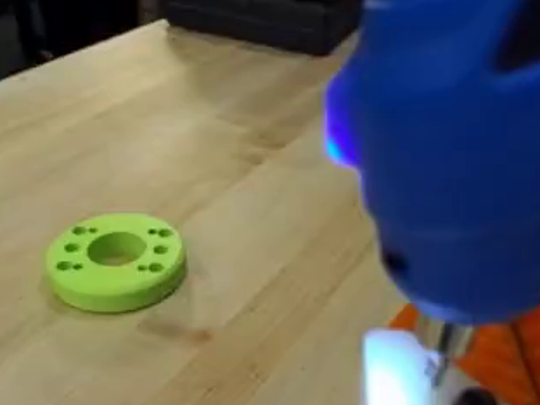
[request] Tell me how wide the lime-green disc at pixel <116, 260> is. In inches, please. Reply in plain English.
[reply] A gripper closing on the lime-green disc at pixel <116, 260> needs an opening of about 3.4 inches.
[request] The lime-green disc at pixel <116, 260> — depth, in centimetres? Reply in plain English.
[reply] Looking through the camera, the lime-green disc at pixel <116, 260> is about 44.1 centimetres away.
